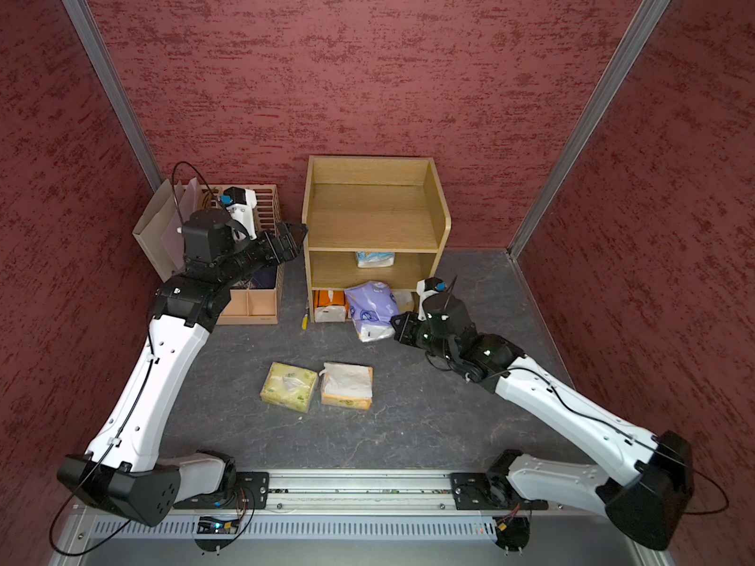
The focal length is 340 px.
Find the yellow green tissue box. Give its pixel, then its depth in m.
(282, 382), 0.856 m
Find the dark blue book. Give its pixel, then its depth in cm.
(268, 281), 104.1 cm
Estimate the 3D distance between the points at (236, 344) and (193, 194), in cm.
43.8
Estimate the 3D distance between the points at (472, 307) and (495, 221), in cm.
32.8
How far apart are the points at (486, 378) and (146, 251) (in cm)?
83.1
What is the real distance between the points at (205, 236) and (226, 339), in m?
0.611
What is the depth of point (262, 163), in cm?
100.9
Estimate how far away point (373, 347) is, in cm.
99.0
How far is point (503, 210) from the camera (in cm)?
114.6
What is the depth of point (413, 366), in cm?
95.4
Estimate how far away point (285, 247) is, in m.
0.586
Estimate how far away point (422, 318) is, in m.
0.685
